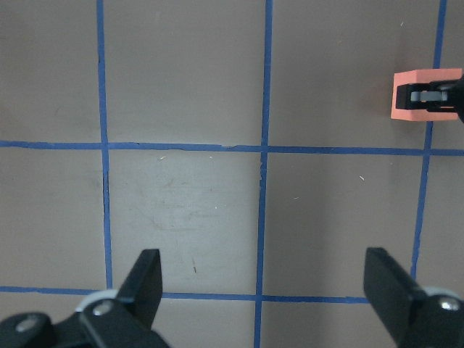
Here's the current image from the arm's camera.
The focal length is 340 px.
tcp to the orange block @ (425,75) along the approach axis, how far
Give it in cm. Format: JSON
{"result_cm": 29.6}

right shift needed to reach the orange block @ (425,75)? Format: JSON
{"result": true}

